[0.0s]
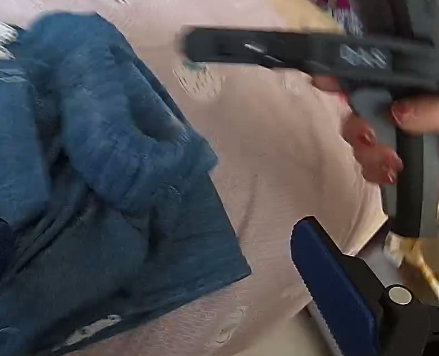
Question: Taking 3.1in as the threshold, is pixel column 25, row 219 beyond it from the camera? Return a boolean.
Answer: True

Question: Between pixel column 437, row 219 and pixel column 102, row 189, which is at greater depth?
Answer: pixel column 437, row 219

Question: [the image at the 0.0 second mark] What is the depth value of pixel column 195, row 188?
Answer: The depth is 9in.

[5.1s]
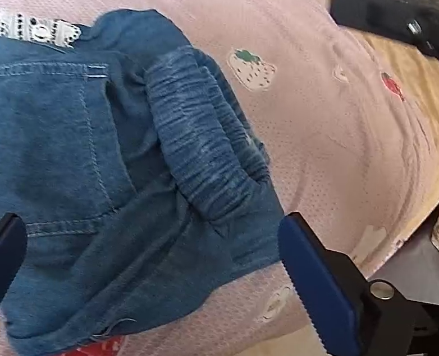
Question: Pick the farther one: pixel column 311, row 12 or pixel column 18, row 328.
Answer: Pixel column 311, row 12, by depth.

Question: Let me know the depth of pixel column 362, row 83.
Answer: 17in, roughly.

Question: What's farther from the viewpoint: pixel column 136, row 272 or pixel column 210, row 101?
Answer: Pixel column 210, row 101, by depth.

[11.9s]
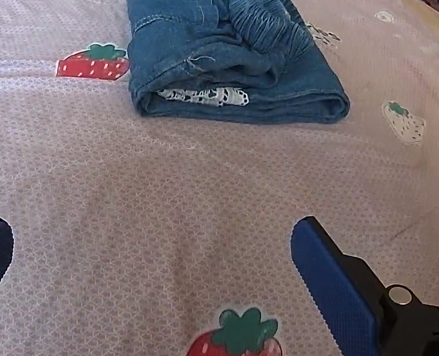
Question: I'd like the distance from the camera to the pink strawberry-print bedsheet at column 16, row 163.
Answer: Its depth is about 7in.

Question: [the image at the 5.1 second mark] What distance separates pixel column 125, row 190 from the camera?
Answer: Approximately 7in.

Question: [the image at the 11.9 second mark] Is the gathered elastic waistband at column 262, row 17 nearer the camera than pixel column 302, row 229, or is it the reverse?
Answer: Pixel column 302, row 229 sits closer.

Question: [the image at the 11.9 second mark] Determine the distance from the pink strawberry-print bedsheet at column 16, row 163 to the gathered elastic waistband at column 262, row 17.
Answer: Best guess: 8in.

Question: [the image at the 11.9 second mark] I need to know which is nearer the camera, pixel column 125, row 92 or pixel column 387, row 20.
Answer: That would be pixel column 125, row 92.

